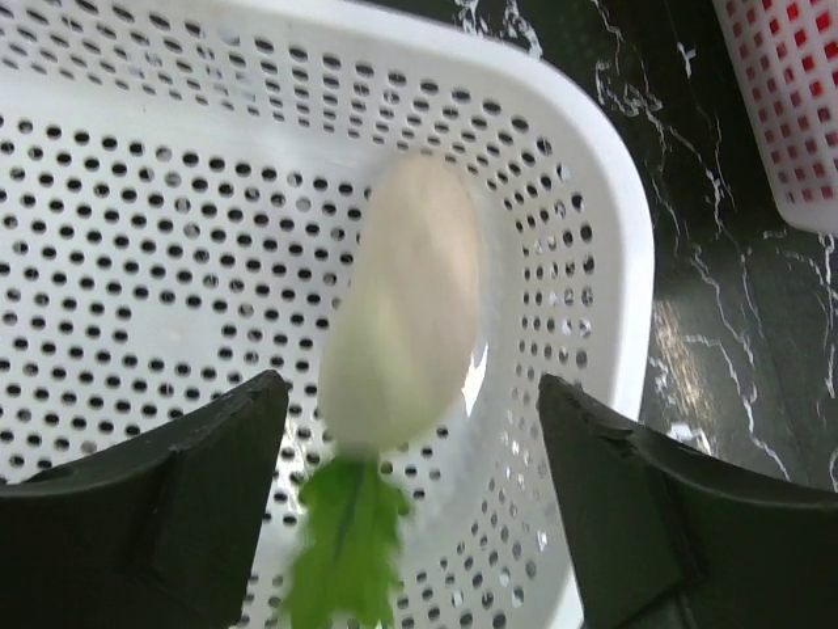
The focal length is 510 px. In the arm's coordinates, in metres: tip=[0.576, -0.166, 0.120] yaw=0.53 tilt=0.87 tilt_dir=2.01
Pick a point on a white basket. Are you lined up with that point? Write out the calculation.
White basket: at (616, 262)
Where the gripper would land if lowered vertically: (402, 370)
Gap right in the picture: about 0.070 m
Gap up in the picture: about 0.040 m
Picture right, in the arm's axes = (cos(yaw), sin(yaw)) = (cos(0.53), sin(0.53)) = (0.863, 0.506)
Picture up, in the arm's axes = (-sin(yaw), cos(yaw)) = (-0.506, 0.863)
Move = gap right * picture right + gap up * picture up = 0.070 * (0.863, 0.506) + 0.040 * (-0.506, 0.863) = (0.040, 0.070) m
Goal = tip + move = (0.576, -0.166) + (0.040, 0.070) = (0.616, -0.096) m
Length of the move = sqrt(0.040^2 + 0.070^2) = 0.081 m
Lined up (within 0.02 m)? 0.081 >= 0.02, so no
